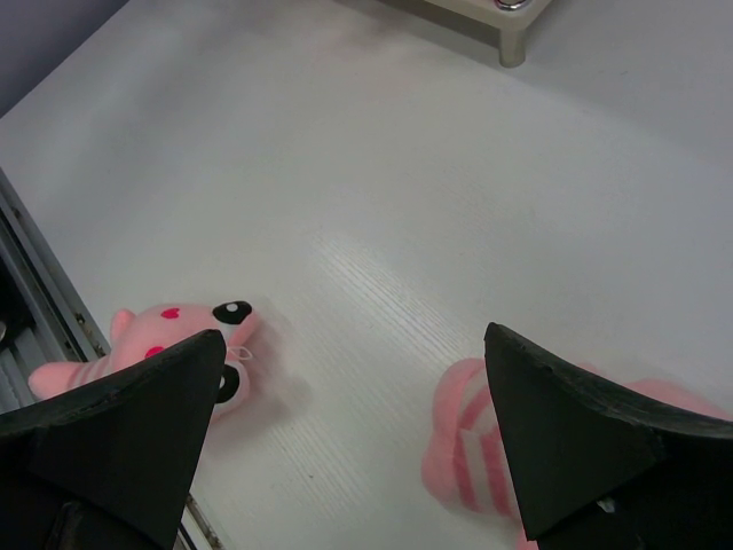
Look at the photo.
1. To centre the pink plush toy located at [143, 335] in the next shot, should the wrist yaw left or right?
left
2. If you cut the picture in two and binned the half without the pink plush toy, which half, left or right, did you bin?
right
